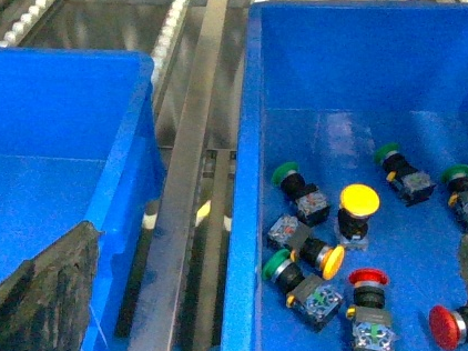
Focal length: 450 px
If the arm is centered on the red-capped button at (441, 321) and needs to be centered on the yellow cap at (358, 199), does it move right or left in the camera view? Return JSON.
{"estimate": "left"}
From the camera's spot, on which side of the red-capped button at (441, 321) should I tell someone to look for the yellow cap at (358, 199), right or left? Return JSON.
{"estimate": "left"}
